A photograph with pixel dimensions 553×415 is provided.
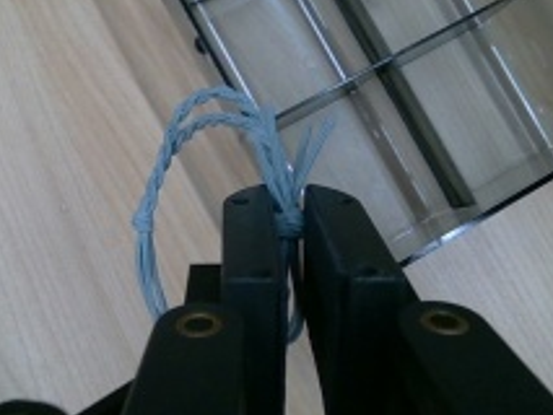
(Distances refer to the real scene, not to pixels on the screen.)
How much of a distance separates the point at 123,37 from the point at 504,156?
0.521 feet

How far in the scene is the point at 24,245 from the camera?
7.83 inches

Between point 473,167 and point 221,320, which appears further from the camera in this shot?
point 473,167

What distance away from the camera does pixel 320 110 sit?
0.727ft

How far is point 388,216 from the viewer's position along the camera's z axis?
0.732ft

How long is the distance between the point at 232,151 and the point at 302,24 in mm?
59

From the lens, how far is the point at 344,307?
2.88 inches

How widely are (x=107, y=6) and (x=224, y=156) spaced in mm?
74

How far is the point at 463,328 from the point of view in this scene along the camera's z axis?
6.7 centimetres

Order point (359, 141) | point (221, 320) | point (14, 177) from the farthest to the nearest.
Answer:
point (359, 141) > point (14, 177) > point (221, 320)

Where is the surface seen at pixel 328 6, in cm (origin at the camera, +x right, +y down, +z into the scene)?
(2.0, -8.1, 22.5)

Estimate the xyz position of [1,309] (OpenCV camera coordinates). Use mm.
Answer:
(-99, 37, 196)

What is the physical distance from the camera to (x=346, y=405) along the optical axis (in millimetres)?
76

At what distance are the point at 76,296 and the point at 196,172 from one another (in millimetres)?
63

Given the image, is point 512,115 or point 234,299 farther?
point 512,115

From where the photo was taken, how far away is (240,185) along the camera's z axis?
0.214 m

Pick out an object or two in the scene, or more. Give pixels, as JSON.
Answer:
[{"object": "clear compartment box", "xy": [468, 47]}]

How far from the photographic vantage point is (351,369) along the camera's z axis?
7.5 centimetres
